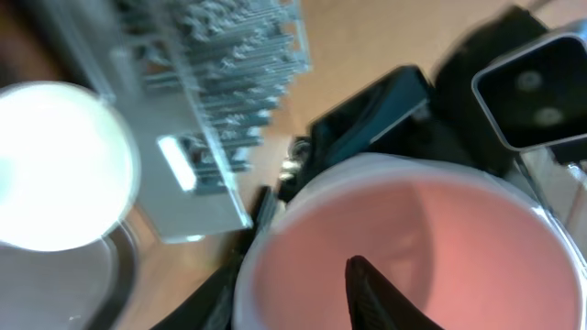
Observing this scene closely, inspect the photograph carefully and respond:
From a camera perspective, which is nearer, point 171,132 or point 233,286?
point 233,286

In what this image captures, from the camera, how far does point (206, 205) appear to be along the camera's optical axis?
278mm

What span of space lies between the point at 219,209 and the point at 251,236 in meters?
0.221

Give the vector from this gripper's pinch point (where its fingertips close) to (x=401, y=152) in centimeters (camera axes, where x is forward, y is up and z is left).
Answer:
(6.6, 4.1, -5.8)

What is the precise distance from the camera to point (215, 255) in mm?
414

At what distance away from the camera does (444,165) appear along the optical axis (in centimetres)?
15.2

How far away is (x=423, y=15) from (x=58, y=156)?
2.508 feet

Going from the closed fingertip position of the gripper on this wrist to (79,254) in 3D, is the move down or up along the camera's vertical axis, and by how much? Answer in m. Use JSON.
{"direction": "down", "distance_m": 0.034}

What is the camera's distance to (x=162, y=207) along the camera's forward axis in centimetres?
28.5

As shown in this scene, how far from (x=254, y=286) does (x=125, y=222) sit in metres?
0.217

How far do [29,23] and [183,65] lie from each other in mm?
108

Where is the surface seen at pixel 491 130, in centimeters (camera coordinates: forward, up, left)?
(14.2, 1.7, -9.4)

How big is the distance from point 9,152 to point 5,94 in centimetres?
2.4

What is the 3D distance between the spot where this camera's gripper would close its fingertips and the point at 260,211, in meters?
0.453

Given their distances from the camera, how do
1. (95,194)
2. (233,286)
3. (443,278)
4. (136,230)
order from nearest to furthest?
(233,286), (443,278), (95,194), (136,230)

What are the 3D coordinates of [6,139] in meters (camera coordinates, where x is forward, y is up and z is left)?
(0.119, 0.010, 0.117)

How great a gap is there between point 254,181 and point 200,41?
267mm

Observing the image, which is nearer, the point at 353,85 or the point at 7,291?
the point at 7,291

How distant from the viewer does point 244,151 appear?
411mm

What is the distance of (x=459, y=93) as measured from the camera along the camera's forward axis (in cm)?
14.7

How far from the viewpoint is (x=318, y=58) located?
768mm

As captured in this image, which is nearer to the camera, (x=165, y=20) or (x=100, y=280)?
(x=165, y=20)

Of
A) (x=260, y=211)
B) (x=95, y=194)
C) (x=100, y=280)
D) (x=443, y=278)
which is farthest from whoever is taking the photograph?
(x=260, y=211)

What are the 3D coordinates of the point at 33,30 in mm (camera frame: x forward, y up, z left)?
(205, 94, 183)

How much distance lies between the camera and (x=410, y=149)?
0.159 meters

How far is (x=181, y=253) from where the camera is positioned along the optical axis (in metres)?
0.345

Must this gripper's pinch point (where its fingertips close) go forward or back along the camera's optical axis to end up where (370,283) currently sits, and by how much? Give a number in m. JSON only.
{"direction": "back", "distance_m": 0.023}
